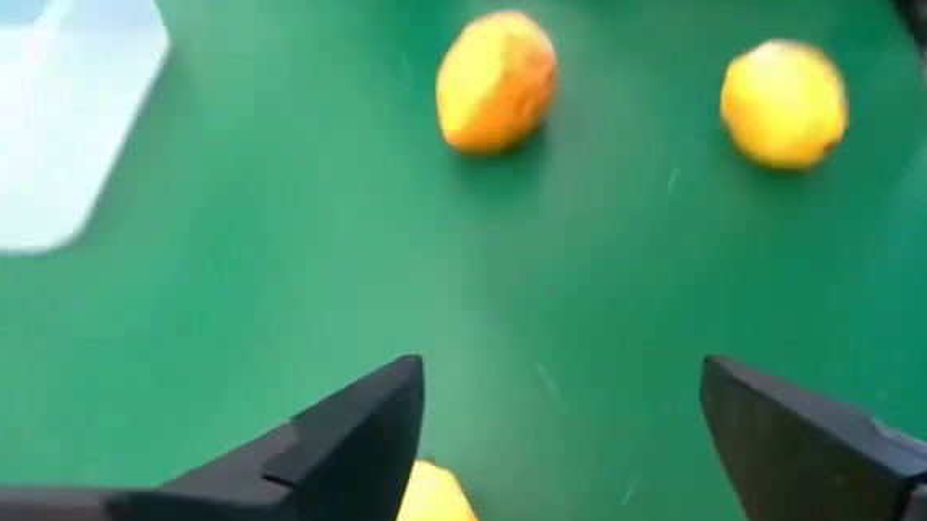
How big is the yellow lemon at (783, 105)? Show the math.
True span ≈ 6.6 cm
Opposite edges: (783, 41), (783, 167)
Span in the image = 167 − 41 = 126 px
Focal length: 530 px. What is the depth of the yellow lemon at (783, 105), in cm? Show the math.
Depth = focal length × true span ÷ span in the image = 530 × 6.6 ÷ 126 = 27.8 cm
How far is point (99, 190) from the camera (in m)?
0.271
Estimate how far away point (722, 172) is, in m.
0.286
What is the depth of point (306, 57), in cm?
32.9
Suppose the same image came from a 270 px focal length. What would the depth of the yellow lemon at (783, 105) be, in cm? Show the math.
Depth = focal length × true span ÷ span in the image = 270 × 6.6 ÷ 126 = 14.1 cm
